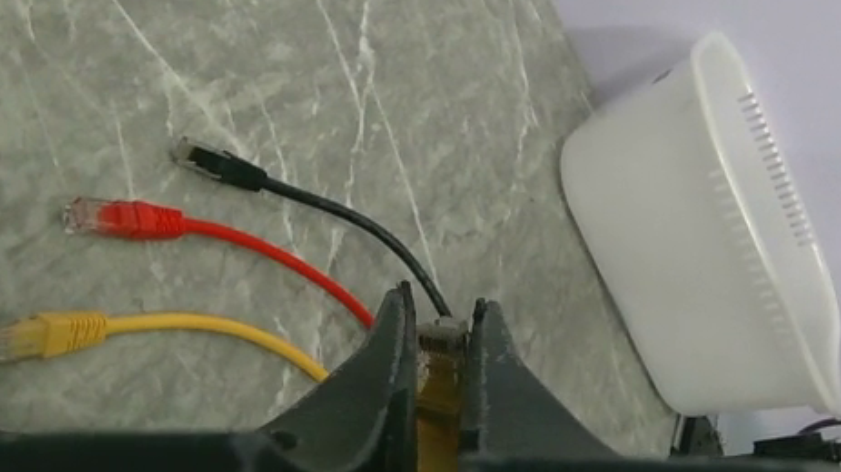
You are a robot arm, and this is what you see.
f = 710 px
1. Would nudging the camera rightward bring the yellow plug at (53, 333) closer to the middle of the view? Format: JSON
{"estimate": "no"}
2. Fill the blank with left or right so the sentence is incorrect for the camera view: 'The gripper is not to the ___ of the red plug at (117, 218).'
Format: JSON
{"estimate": "right"}
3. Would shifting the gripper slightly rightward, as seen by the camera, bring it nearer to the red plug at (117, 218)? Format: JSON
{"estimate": "no"}
